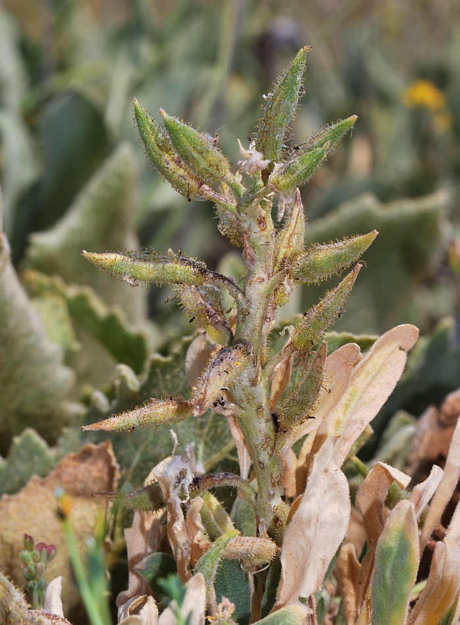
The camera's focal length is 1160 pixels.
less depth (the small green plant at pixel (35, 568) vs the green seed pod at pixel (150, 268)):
green seed pod
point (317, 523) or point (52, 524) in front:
point (317, 523)
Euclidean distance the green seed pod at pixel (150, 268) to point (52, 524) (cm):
5.5
